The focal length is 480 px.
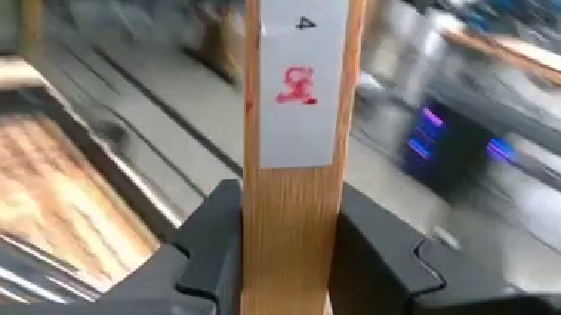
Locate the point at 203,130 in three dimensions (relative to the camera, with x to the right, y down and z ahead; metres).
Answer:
(-0.446, -0.155, 2.721)

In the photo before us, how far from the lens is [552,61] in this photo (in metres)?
3.040

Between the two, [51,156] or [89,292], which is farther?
[51,156]

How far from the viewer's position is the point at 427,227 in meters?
2.581

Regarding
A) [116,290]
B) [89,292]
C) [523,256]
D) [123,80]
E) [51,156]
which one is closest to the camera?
[116,290]

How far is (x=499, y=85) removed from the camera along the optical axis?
325.2 cm

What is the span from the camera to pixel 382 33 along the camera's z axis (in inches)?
154.19

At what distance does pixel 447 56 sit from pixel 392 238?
3645 mm

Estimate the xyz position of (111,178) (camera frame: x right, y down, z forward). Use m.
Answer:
(-0.225, 0.027, 0.623)

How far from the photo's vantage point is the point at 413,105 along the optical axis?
10.711 ft

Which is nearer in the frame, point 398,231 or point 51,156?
point 398,231

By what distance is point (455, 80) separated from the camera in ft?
10.961

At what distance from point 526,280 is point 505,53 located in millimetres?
1435

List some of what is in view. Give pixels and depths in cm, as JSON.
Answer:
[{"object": "wooden handle", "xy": [298, 114], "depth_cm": 7.4}]

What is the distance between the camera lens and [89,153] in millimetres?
655

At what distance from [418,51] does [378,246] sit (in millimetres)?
3855

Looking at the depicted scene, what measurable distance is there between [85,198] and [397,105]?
11.134 feet

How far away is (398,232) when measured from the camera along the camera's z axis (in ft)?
0.261
